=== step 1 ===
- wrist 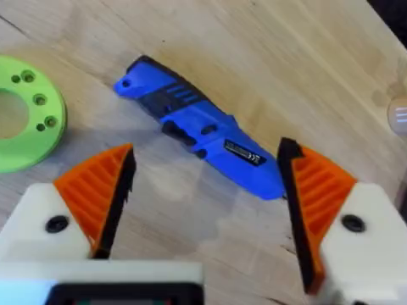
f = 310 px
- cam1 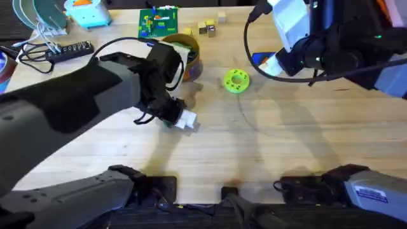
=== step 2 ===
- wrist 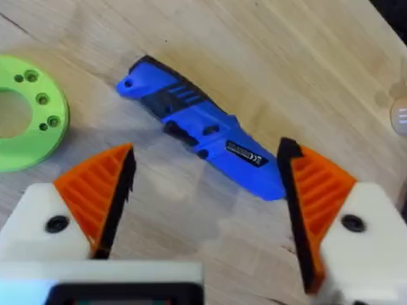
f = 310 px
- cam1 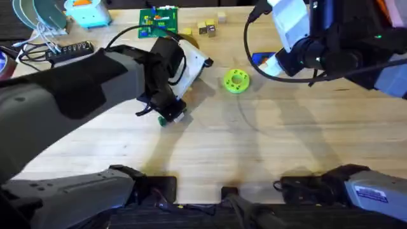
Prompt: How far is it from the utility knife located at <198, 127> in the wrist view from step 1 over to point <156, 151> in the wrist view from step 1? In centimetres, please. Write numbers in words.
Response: five centimetres

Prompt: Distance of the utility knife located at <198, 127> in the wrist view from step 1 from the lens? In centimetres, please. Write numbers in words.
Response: twenty-nine centimetres

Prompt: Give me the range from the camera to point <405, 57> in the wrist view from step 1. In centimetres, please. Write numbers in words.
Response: fifty centimetres

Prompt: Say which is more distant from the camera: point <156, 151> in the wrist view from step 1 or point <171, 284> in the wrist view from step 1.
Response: point <156, 151> in the wrist view from step 1

